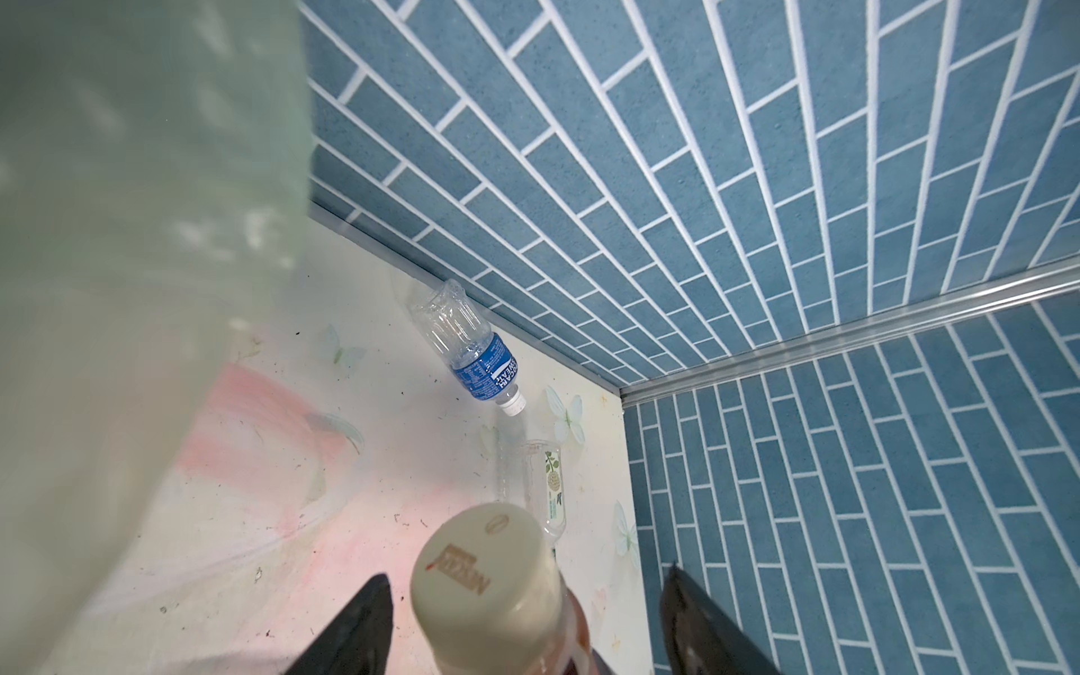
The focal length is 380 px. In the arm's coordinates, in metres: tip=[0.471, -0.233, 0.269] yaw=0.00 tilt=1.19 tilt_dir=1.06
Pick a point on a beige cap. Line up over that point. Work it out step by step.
Beige cap: pixel (487, 583)
Spot straight below the gripper: (522, 588)
Error right in the picture ≈ -0.009 m
Error up in the picture ≈ 0.001 m
Picture right, in the arm's axes = (cos(yaw), sin(yaw)) = (cos(0.00), sin(0.00)) = (1.000, 0.000)
Picture up, in the arm's axes = (-sin(yaw), cos(yaw)) = (0.000, 1.000)
Move = error right × picture right + error up × picture up = -0.009 × (1.000, 0.000) + 0.001 × (0.000, 1.000) = (-0.009, 0.001) m
New position = tip + move = (0.471, -0.233) + (-0.009, 0.001) = (0.462, -0.232) m
Length of the move = √((-0.009)² + 0.001²) = 0.009 m
Lined up to begin with (within 0.02 m)? 0.009 < 0.02, so yes
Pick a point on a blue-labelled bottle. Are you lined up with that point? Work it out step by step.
Blue-labelled bottle: pixel (473, 344)
Spot straight below the gripper: (522, 588)
Error right in the picture ≈ 0.158 m (measured parallel to the ground, though from here the point appears left of the landing spot)
Error up in the picture ≈ 0.210 m
Picture right, in the arm's axes = (cos(yaw), sin(yaw)) = (cos(0.00), sin(0.00)) = (1.000, 0.000)
Picture up, in the arm's axes = (-sin(yaw), cos(yaw)) = (0.000, 1.000)
Move = error right × picture right + error up × picture up = 0.158 × (1.000, 0.000) + 0.210 × (0.000, 1.000) = (0.158, 0.210) m
New position = tip + move = (0.471, -0.233) + (0.158, 0.210) = (0.629, -0.023) m
Length of the move = √(0.158² + 0.210²) = 0.263 m
Lined up (within 0.02 m)? 0.263 ≥ 0.02, so no
